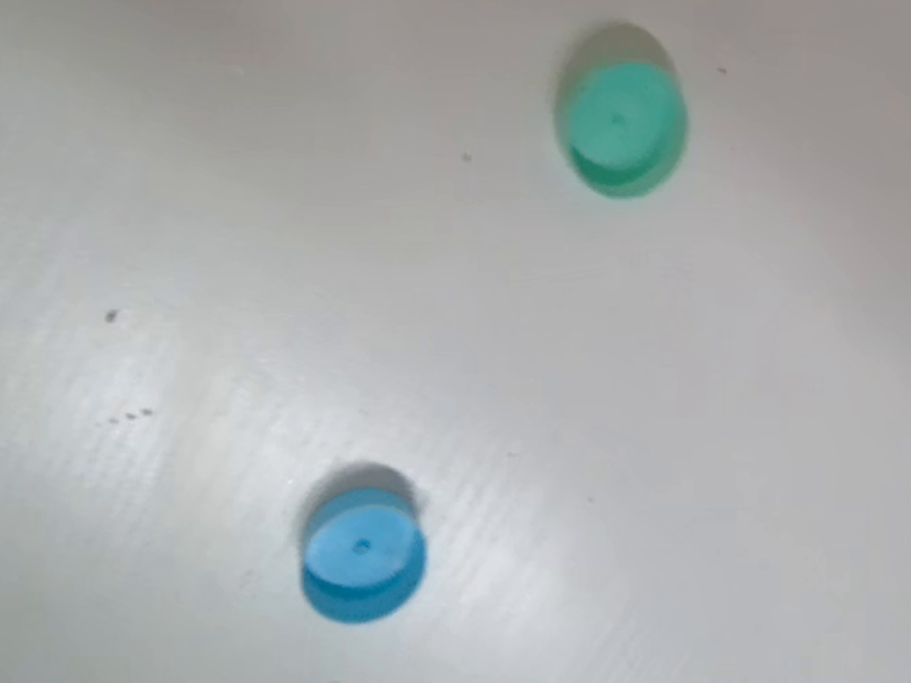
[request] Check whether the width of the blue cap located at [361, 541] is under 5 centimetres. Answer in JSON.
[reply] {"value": true}
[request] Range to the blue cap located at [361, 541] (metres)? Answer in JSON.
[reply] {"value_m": 0.192}
